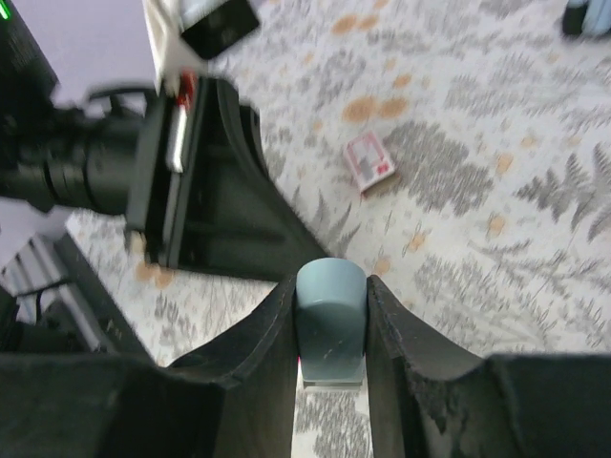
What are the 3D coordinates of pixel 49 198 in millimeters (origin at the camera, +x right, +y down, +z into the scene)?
(-138, -16, 232)

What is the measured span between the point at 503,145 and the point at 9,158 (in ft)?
1.110

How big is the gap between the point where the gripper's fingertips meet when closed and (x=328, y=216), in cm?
24.6

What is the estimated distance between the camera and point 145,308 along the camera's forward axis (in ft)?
1.507

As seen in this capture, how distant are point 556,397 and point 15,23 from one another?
0.242 m

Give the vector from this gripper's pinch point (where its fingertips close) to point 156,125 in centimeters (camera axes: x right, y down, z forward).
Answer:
(-8.0, -6.9, 5.0)

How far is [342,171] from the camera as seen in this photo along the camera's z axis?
16.35 inches

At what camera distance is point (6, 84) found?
0.634 ft

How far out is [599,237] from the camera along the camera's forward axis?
260 mm

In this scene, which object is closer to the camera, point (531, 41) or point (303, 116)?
point (531, 41)

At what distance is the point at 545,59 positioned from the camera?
14.10 inches

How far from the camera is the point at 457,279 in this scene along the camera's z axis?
29.7 centimetres

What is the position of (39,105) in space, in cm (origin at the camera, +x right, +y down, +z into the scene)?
(-12.9, -6.0, 20.8)

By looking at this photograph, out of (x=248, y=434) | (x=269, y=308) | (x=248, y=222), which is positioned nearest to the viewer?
(x=248, y=434)

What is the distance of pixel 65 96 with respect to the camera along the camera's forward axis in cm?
65.3

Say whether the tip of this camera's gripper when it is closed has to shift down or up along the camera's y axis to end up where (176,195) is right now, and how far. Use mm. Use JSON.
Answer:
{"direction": "up", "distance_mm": 36}

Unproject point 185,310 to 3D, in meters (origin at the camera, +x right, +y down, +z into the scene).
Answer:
(-0.121, 0.083, 0.426)

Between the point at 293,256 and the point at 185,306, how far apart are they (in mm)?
258

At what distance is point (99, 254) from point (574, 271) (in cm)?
54.6

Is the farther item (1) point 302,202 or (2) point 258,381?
(1) point 302,202

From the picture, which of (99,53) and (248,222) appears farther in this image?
(99,53)

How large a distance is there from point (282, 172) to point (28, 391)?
17.15 inches

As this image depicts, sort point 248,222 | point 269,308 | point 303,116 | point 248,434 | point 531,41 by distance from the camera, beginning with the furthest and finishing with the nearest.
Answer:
point 303,116 → point 531,41 → point 248,222 → point 269,308 → point 248,434

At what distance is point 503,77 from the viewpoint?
0.372 metres

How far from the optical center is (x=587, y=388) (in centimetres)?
3.0

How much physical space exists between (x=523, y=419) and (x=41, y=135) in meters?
0.251

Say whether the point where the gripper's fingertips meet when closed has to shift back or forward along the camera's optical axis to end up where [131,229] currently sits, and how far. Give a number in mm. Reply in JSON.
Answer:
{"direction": "forward", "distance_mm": 48}
